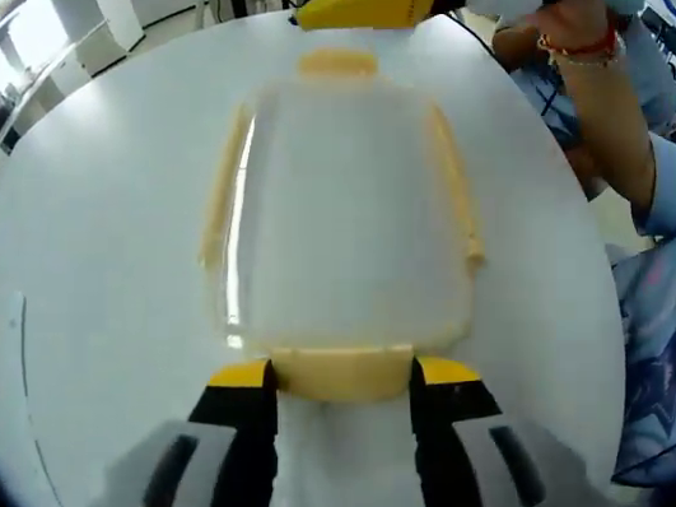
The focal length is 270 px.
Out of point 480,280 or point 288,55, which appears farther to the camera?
point 288,55

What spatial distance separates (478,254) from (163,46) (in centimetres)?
54.0

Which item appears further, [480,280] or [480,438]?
[480,280]

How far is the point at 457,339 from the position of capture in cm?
12.5

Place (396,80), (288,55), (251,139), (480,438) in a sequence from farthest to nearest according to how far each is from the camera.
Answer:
(288,55) > (396,80) > (251,139) > (480,438)

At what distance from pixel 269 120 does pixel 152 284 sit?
14.4cm

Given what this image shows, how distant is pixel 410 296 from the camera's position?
0.134m

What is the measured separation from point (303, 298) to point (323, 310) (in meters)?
0.012

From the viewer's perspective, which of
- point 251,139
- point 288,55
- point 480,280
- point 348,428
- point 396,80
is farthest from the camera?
point 288,55

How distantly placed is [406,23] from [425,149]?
0.115 m

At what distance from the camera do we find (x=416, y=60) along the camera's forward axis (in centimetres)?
21.5

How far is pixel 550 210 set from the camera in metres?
0.150

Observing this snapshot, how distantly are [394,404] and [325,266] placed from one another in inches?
3.13

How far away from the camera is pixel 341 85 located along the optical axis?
7.71 inches

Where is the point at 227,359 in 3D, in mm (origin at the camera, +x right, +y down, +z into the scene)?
(-57, 56, 124)

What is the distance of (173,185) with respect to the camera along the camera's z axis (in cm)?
16.4

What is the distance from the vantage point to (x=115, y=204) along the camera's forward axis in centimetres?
16.2

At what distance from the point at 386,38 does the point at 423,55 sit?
5.3 centimetres

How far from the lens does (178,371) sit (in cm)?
12.1

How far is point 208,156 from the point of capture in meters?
0.172

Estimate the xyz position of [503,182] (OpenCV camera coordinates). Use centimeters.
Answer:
(11.7, -4.8, 15.8)

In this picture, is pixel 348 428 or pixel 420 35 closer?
pixel 348 428

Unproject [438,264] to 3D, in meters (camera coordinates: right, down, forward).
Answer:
(0.055, 0.006, 0.139)
